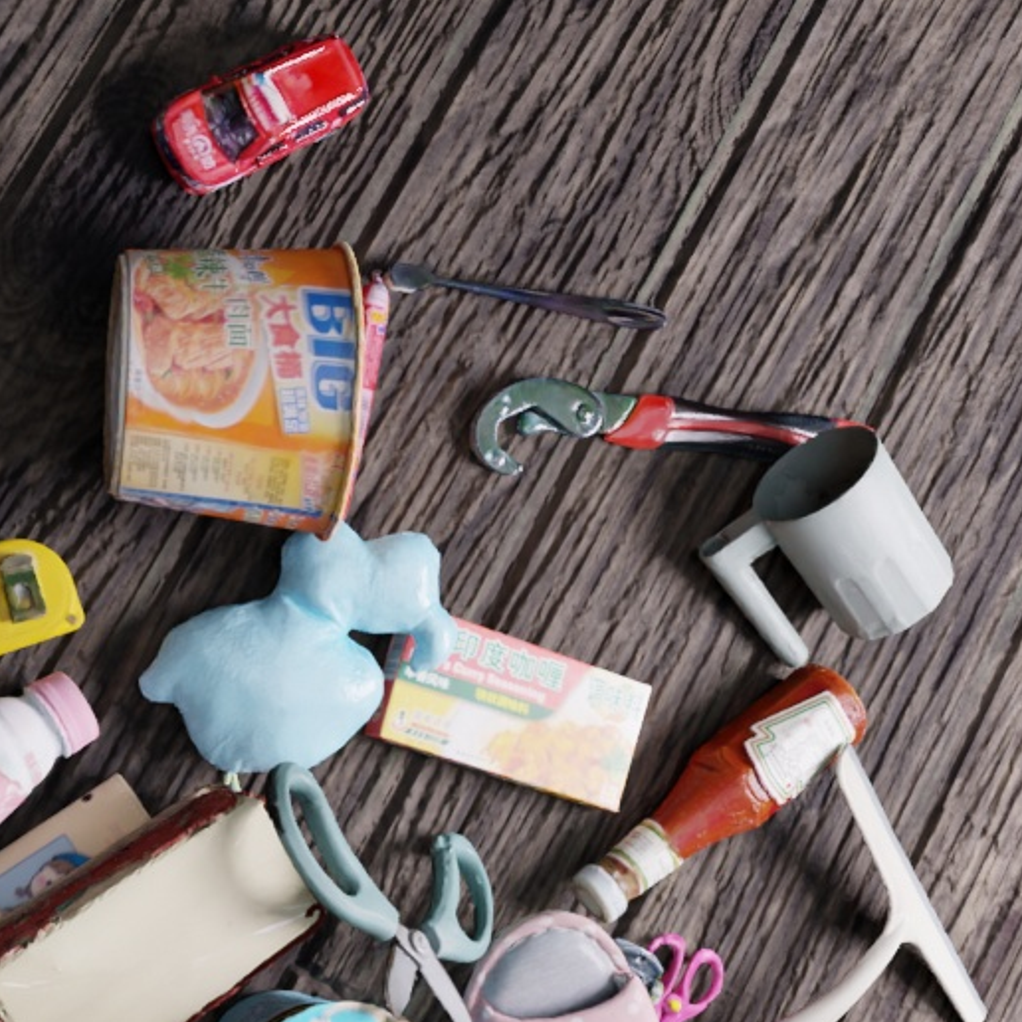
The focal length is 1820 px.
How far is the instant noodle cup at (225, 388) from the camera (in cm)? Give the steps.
Opposite edges: (261, 248), (261, 525)
True size ≈ 13.7 cm
Size in pixels = 525 - 248 = 277 px
Depth = focal length × true size / size in pixels = 1820 × 13.7 / 277 = 90.0 cm
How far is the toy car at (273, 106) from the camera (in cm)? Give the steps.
Opposite edges: (161, 159), (359, 64)
True size ≈ 11.5 cm
Size in pixels = √((359 - 161)² + (159 - 64)²) = 220 px
Depth = focal length × true size / size in pixels = 1820 × 11.5 / 220 = 95.1 cm
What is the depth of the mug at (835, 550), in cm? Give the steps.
Opposite edges: (733, 601), (913, 495)
True size ≈ 12.5 cm
Size in pixels = √((913 - 733)² + (601 - 495)²) = 209 px
Depth = focal length × true size / size in pixels = 1820 × 12.5 / 209 = 108.9 cm
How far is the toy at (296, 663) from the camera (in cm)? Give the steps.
Opposite edges: (190, 739), (434, 546)
True size ≈ 16.5 cm
Size in pixels = √((434 - 190)² + (739 - 546)²) = 311 px
Depth = focal length × true size / size in pixels = 1820 × 16.5 / 311 = 96.6 cm
